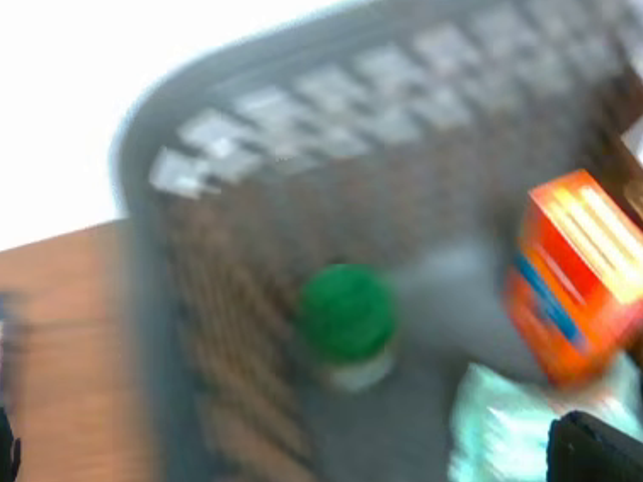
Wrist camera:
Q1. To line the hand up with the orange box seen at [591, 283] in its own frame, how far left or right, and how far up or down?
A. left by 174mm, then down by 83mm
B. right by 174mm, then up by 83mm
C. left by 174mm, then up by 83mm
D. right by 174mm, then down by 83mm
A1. D

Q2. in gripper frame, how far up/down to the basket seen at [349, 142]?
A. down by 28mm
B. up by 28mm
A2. A

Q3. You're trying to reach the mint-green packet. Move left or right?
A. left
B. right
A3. B

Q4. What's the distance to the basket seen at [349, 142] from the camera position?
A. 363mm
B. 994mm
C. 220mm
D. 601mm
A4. A

